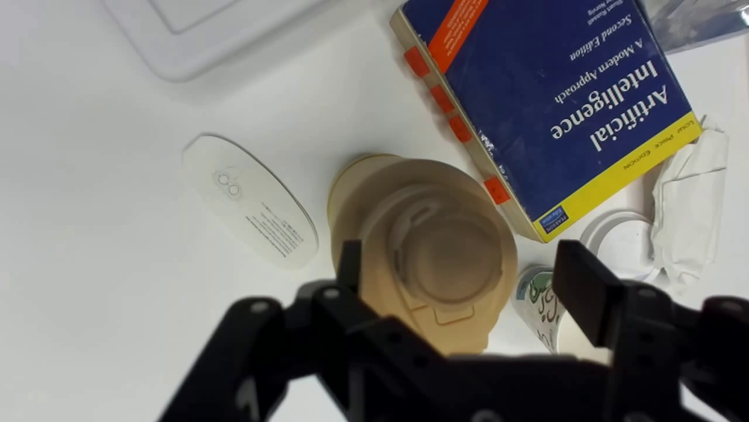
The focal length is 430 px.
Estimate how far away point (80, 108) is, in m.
0.370
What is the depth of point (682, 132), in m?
0.392
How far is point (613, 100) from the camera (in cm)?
38.1
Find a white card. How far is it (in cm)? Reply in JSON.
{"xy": [246, 195], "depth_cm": 39.6}
